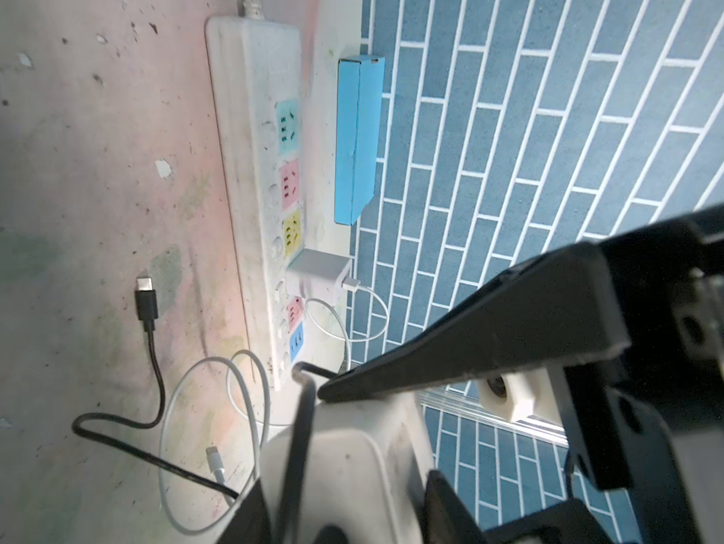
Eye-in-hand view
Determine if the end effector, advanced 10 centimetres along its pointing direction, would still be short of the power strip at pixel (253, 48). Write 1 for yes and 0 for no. 1
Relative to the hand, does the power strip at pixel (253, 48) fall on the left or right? Left.
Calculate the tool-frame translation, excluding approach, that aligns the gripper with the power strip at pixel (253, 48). 5.6 centimetres left / 11.9 centimetres up.
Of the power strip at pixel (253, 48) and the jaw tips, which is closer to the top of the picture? The power strip at pixel (253, 48).
